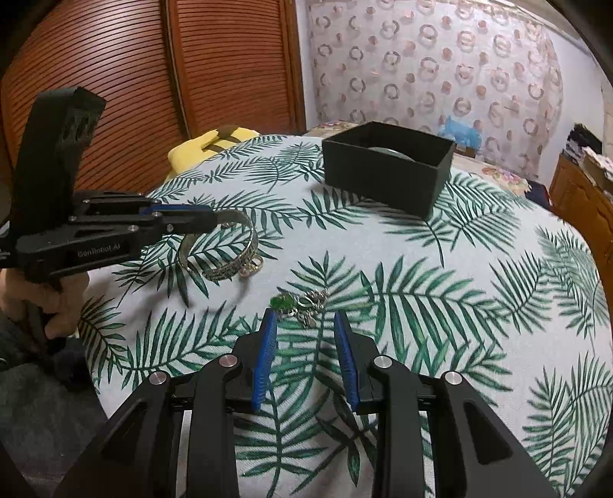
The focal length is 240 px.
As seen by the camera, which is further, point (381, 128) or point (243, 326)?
point (381, 128)

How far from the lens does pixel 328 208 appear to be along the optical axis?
0.237m

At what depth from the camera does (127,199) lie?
0.470 feet

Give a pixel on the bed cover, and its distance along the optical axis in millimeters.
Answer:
[478,306], 138 millimeters

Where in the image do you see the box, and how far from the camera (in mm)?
[387,174], 210 mm

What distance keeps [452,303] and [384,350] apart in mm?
64

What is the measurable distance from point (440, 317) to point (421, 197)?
0.117 m

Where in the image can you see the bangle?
[226, 245]

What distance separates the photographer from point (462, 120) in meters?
1.392

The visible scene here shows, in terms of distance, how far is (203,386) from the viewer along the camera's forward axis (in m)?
0.063

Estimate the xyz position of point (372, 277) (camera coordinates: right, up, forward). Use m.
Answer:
(0.050, -0.014, 0.170)

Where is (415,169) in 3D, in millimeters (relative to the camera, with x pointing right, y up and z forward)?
(100, 81, 186)

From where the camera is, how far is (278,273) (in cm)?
18.2

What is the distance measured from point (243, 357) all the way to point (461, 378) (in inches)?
3.24

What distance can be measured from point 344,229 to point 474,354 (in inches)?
5.96

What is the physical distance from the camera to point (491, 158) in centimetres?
140.3

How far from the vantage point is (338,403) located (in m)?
0.110

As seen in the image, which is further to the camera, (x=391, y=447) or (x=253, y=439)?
(x=253, y=439)

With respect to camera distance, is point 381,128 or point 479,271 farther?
point 381,128

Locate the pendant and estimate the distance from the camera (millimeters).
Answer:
(302, 300), 162 millimeters

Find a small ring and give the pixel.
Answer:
(253, 266)

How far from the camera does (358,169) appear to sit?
0.230 metres
